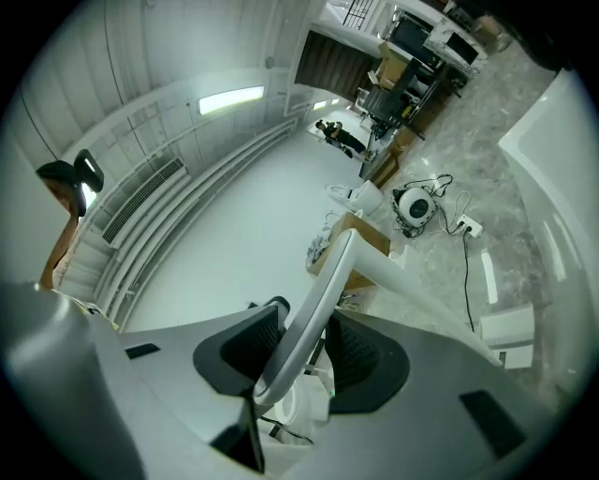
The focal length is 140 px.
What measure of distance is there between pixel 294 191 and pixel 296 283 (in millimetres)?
1577

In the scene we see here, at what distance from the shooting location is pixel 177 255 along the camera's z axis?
1.633m

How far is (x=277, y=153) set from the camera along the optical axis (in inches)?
111.42

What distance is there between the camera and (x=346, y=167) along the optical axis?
125.61 inches

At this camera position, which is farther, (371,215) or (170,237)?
(371,215)

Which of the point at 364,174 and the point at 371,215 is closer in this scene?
the point at 371,215

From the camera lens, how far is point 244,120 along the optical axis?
2.024 m

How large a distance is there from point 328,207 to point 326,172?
95.0 centimetres

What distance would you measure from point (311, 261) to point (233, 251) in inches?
41.89

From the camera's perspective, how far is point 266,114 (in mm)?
2401

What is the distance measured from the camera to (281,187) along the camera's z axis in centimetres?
246.1

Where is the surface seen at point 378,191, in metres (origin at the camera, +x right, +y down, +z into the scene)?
(1.317, -0.809, 2.174)

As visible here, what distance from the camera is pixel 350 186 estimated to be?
2909 millimetres

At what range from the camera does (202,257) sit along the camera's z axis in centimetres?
171.9

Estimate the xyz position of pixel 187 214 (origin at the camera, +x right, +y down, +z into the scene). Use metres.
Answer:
(-1.739, -0.389, 1.838)

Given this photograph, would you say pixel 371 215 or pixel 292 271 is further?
pixel 371 215

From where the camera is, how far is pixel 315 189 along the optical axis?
8.565ft

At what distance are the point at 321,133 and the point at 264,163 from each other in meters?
2.337

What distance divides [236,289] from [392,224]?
2.141m

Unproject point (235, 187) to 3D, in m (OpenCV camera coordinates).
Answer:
(-1.126, -0.887, 2.251)

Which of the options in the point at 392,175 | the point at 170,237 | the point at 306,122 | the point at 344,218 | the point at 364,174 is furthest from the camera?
the point at 306,122

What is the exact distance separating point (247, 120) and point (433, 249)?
10.725 ft

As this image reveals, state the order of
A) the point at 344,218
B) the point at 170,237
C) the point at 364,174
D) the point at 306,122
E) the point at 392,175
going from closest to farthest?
1. the point at 344,218
2. the point at 170,237
3. the point at 392,175
4. the point at 364,174
5. the point at 306,122
